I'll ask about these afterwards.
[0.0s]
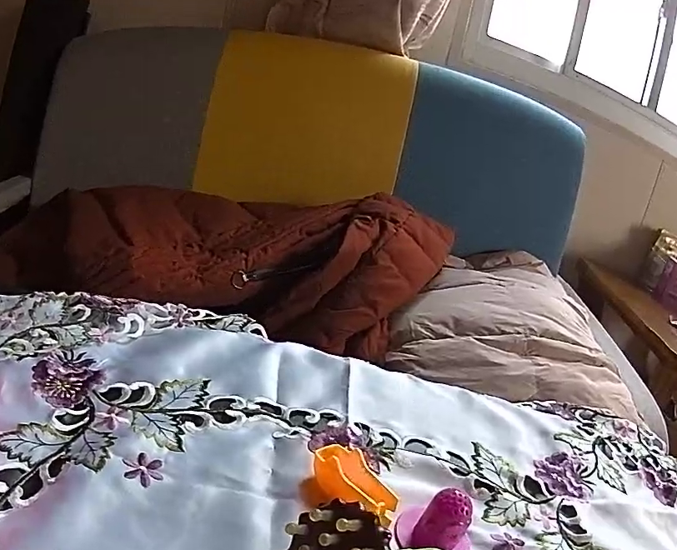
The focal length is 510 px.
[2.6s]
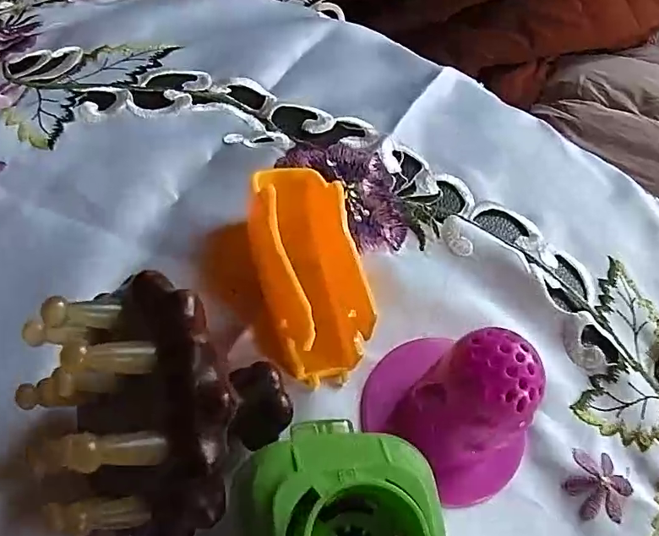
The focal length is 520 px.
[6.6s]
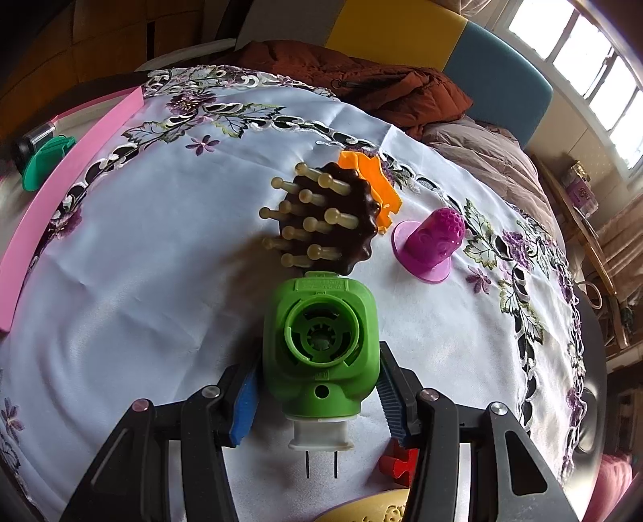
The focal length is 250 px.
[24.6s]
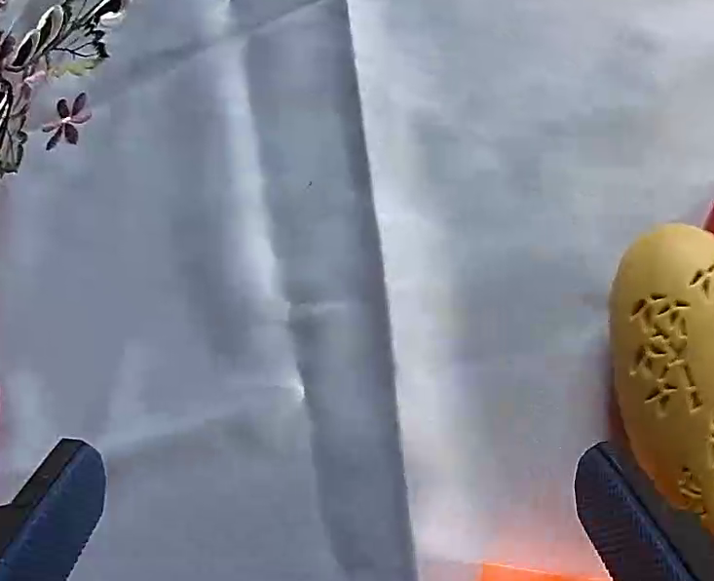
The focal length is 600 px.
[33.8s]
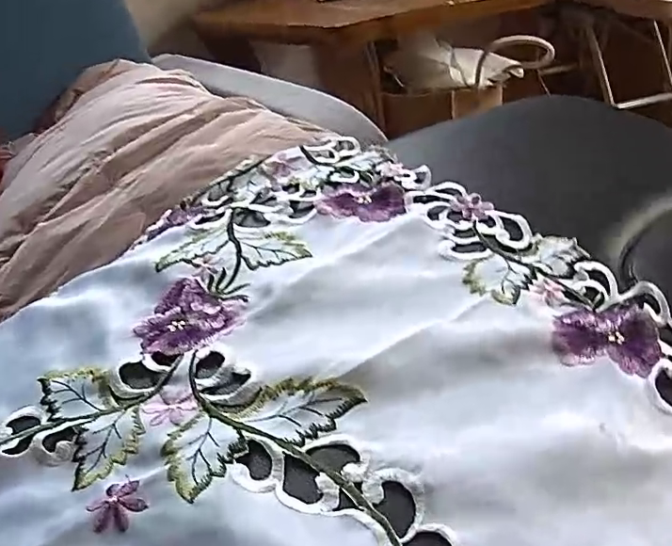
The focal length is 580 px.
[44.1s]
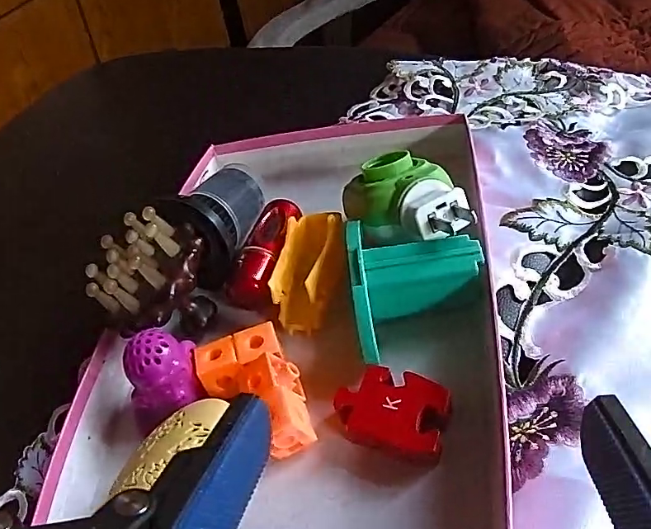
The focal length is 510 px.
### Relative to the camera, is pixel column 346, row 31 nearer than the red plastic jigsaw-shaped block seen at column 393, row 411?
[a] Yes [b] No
b

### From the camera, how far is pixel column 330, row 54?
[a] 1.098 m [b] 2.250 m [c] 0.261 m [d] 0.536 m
d

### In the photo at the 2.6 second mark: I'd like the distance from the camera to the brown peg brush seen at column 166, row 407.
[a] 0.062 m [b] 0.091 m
b

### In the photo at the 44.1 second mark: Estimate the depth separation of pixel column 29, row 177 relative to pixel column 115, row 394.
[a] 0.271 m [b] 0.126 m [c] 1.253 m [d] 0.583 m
a

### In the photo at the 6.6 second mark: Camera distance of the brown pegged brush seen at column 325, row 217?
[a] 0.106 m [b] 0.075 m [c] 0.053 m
a

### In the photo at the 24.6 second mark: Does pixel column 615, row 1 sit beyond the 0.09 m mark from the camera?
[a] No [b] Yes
b

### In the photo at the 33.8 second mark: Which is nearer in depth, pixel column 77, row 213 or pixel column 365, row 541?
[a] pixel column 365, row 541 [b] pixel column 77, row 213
a

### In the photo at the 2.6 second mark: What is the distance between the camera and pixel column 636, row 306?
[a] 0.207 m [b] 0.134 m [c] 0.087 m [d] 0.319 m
a

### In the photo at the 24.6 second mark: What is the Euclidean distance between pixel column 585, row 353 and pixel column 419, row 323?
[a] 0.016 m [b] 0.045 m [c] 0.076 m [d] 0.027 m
b

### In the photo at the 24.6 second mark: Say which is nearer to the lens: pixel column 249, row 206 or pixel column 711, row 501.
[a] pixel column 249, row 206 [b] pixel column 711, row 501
b

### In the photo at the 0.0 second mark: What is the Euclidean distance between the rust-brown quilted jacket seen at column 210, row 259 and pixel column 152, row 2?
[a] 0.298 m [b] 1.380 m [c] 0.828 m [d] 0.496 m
c

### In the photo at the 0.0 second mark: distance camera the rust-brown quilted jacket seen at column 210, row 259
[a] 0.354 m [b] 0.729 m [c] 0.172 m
b

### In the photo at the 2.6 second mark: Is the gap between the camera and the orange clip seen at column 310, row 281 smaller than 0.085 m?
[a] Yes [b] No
b

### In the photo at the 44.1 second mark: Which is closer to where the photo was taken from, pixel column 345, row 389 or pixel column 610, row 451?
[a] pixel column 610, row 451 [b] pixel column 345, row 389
a

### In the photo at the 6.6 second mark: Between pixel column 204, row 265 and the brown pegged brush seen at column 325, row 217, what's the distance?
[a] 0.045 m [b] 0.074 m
b

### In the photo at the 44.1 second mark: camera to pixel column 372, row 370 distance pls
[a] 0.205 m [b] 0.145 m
a

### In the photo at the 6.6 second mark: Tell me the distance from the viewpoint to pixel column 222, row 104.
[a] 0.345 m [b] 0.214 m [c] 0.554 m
b

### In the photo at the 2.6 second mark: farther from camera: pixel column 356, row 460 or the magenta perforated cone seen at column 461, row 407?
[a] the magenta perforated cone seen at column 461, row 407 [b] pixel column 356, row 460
a

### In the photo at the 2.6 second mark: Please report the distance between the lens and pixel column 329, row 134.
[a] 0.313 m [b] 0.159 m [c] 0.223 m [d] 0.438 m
c

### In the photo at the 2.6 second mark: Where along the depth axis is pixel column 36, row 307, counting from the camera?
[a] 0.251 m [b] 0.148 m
b

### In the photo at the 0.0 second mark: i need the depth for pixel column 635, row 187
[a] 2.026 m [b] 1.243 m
b

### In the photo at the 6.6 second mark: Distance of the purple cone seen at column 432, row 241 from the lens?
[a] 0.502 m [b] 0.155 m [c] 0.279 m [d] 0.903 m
b

